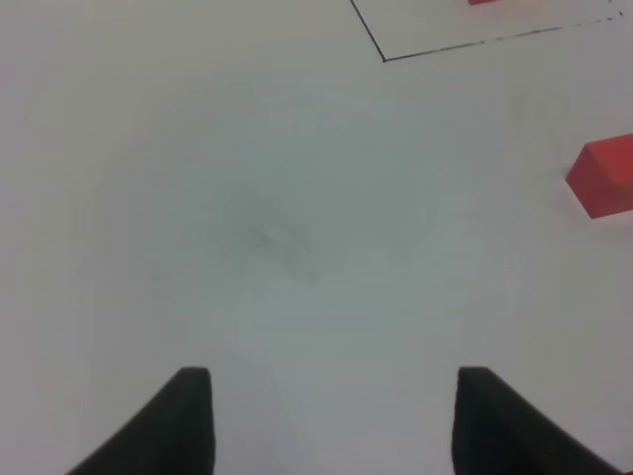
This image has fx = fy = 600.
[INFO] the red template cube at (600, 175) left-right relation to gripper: Right.
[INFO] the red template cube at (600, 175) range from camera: 418mm.
